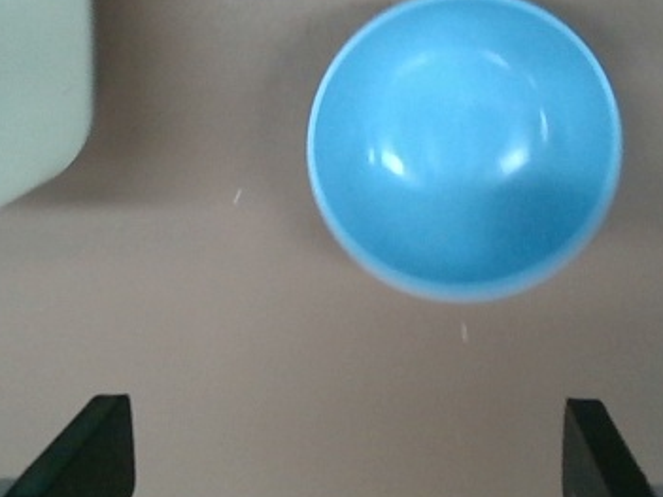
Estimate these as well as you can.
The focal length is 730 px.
Operator: How far apart sideways are the gripper tips and the blue bowl near (465,129), and in what direction?
a) left by 45 mm
b) right by 45 mm
Robot: b
Operator: From the gripper's perspective, how far above or below its aim is the blue bowl near (465,129)?
a) up by 63 mm
b) down by 63 mm
Robot: a
Operator: With 100 mm more along my pointing direction, would I still be short of the blue bowl near (465,129)?
a) Yes
b) No
Robot: a
